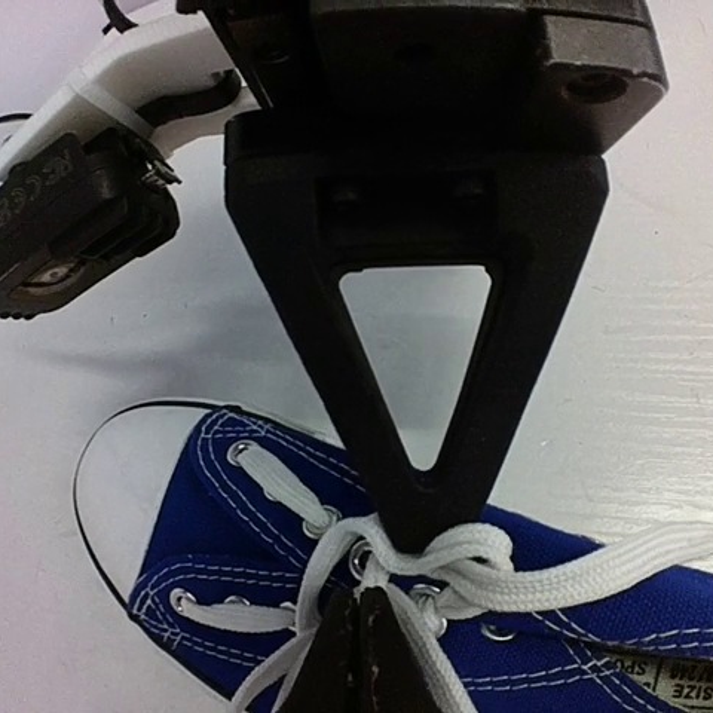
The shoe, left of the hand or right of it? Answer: left
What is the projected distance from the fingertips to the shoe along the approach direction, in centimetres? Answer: 3.3 centimetres
